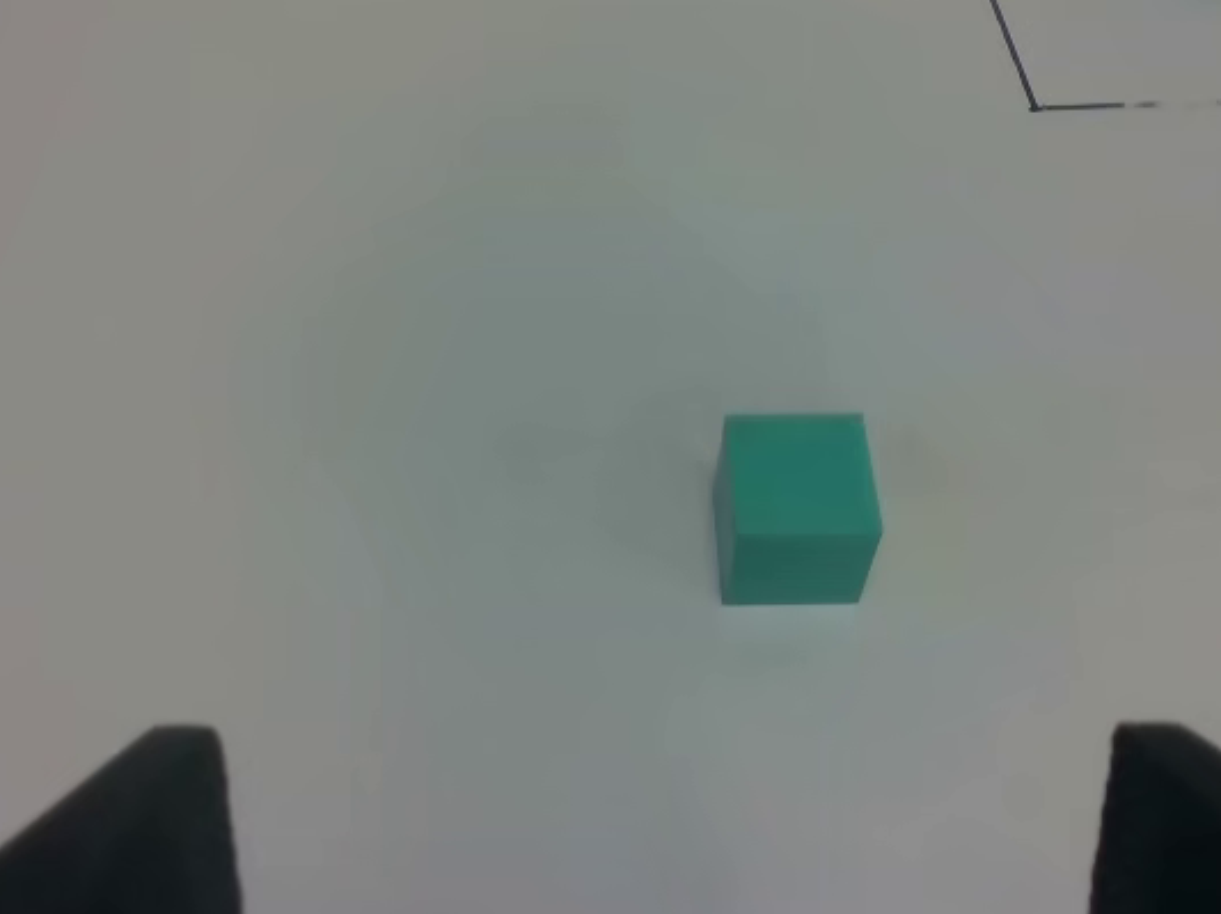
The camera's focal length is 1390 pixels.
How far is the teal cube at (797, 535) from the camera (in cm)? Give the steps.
Real size ≈ 5.3 cm
Edges: (797, 415), (797, 603)
Apparent size = 603 - 415 = 188 px
Depth = focal length * real size / apparent size = 1390 * 5.3 / 188 = 39.2 cm
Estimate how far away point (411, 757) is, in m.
0.36
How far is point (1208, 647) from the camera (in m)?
0.39
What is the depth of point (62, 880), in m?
0.09
